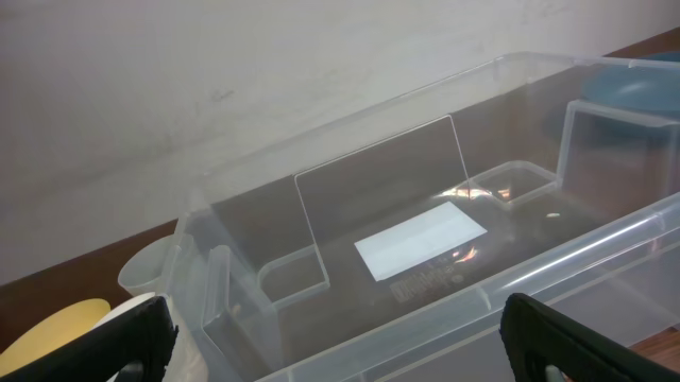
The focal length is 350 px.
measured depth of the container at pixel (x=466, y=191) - 41.9cm
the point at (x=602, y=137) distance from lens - 31.4cm
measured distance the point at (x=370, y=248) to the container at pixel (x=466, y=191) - 14.2cm
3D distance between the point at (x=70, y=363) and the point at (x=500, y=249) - 33.2cm
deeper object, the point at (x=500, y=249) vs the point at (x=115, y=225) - the point at (x=115, y=225)
